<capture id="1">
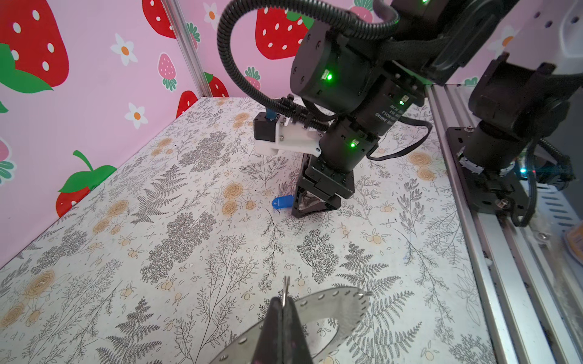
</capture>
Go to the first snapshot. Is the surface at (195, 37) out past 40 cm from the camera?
yes

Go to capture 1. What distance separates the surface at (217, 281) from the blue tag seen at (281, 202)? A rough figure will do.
roughly 15 cm

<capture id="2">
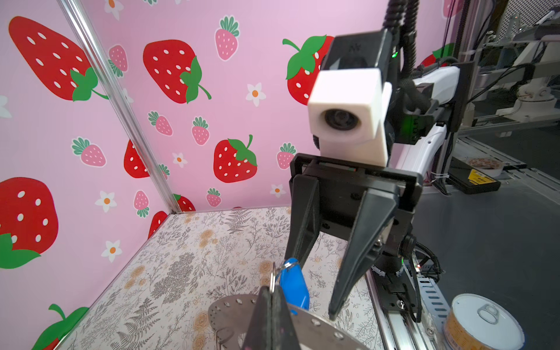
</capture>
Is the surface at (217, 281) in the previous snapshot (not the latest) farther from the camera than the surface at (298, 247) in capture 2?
yes

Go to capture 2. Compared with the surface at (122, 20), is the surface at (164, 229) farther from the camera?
yes

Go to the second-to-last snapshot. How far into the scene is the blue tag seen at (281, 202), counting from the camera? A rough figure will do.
roughly 34 cm

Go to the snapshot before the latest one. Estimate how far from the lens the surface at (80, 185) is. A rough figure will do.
roughly 47 cm

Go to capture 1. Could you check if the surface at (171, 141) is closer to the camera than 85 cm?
yes

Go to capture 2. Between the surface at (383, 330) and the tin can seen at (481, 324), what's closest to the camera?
the tin can seen at (481, 324)

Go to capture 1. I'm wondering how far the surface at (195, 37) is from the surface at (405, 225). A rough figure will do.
roughly 78 cm

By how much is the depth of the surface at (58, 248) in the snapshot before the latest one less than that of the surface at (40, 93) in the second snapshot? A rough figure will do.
13 cm

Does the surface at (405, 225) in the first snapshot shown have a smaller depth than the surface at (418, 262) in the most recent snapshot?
yes

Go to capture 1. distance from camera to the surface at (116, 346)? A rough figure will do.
roughly 25 cm

